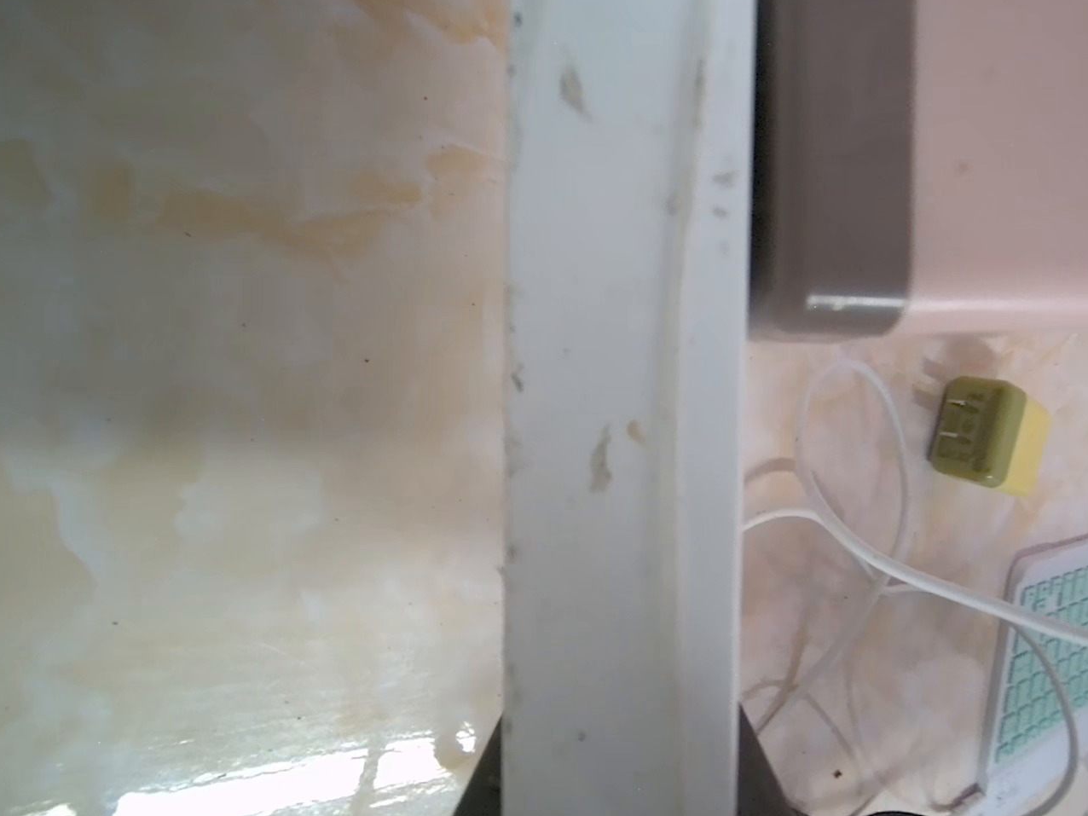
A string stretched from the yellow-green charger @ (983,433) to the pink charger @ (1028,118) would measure 21.3cm.
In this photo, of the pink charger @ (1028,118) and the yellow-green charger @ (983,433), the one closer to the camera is the pink charger.
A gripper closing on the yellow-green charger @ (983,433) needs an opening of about 4.9cm.
